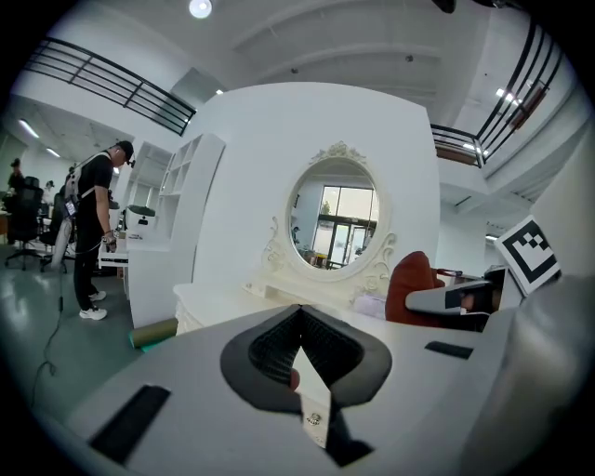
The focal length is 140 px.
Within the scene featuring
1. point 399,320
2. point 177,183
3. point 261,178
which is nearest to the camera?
point 399,320

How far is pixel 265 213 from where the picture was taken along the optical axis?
810 mm

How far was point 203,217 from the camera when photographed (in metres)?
1.132

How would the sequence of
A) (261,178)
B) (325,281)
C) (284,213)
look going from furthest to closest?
(261,178) > (284,213) > (325,281)

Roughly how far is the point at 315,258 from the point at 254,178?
0.681 metres

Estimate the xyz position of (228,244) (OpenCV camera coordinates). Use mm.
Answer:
(-499, 56, 925)

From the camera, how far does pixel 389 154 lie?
56.0 cm

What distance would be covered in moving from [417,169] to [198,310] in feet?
3.529

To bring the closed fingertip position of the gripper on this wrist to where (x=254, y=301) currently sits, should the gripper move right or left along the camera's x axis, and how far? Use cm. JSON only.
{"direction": "left", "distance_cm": 20.9}

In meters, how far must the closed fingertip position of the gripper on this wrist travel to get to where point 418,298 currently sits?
0.145

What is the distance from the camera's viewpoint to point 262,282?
2.077 ft

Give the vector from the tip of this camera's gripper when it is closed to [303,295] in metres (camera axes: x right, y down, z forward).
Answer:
(0.010, 0.199, 0.461)

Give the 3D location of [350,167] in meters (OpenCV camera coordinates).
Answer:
(0.260, -0.344, 0.644)

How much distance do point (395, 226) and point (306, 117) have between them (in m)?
0.893

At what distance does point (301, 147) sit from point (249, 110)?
1009mm

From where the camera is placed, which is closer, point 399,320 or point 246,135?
point 399,320

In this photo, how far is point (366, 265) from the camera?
0.535 meters

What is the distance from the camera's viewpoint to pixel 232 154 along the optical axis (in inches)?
42.52

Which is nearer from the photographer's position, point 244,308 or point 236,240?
point 244,308

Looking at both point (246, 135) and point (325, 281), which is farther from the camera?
point (246, 135)

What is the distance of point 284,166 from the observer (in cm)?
79.9

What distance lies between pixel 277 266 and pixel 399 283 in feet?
2.013

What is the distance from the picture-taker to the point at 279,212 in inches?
29.36

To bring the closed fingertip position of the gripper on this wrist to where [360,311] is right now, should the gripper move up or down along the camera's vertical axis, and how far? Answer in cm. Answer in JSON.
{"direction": "down", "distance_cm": 21.6}

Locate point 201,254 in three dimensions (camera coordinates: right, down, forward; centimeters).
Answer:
(-85.4, 15.9, 107.6)

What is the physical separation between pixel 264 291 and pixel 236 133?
4.712 feet

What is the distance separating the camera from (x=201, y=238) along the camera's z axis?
1108 millimetres
